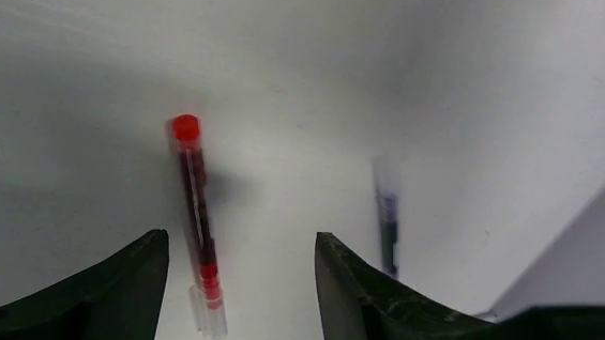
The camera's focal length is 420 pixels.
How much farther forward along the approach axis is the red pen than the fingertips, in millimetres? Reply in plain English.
Roughly 14 millimeters.
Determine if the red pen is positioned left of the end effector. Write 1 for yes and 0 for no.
1
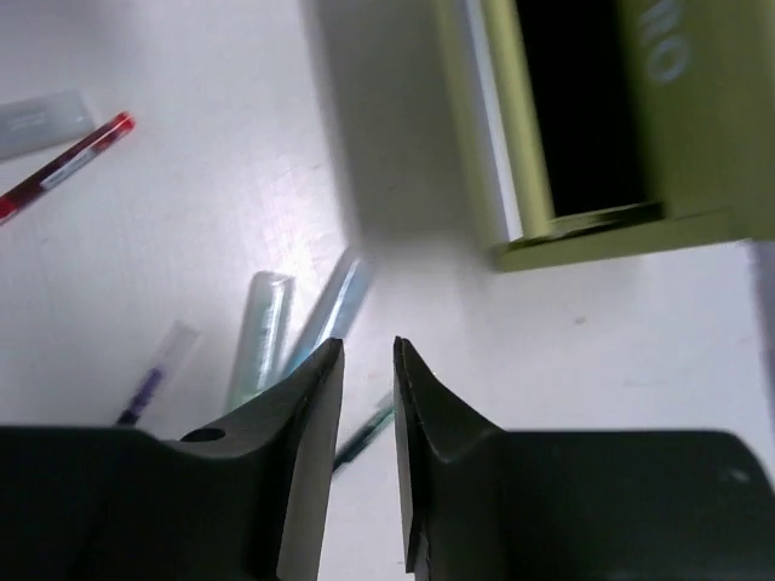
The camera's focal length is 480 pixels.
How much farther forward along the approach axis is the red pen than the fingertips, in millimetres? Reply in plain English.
Roughly 127 millimeters.
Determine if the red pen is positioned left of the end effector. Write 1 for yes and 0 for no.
1
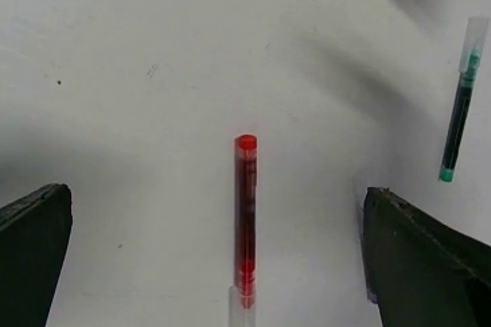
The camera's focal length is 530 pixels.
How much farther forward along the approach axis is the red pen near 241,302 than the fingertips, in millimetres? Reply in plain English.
Roughly 47 millimeters.
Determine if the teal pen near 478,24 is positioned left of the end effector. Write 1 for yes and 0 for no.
0
